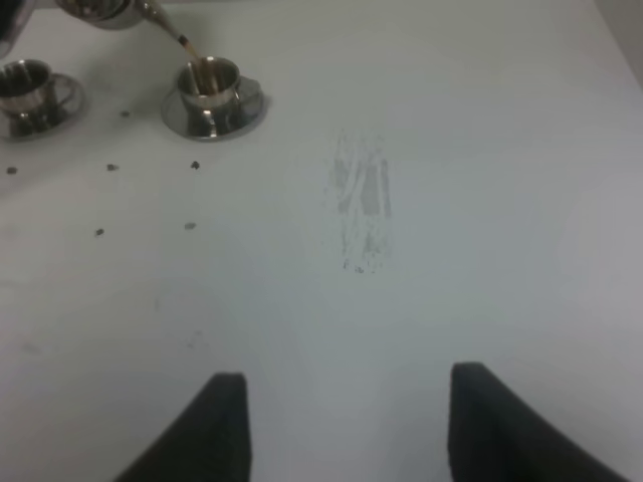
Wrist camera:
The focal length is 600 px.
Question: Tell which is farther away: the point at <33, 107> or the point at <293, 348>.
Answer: The point at <33, 107>

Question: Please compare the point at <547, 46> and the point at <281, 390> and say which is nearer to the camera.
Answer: The point at <281, 390>

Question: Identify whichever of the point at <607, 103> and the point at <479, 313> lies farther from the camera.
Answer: The point at <607, 103>

